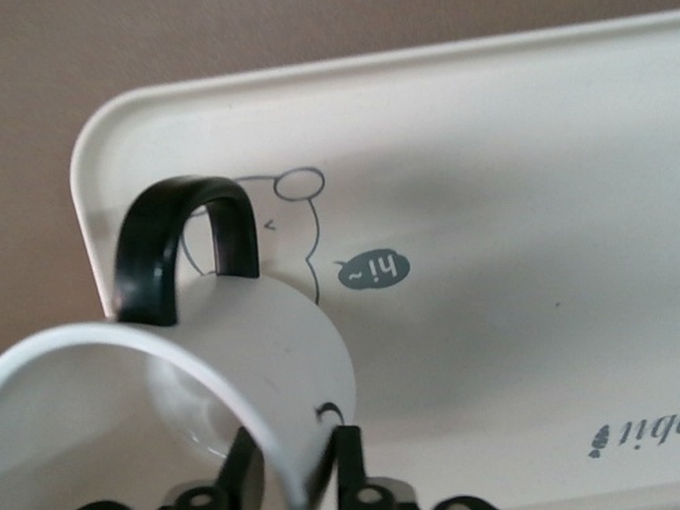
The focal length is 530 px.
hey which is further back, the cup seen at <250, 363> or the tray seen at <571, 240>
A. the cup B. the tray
B
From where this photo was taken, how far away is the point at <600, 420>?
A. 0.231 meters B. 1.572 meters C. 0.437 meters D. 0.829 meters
A
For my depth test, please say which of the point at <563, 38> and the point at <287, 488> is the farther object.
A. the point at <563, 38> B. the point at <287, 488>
A
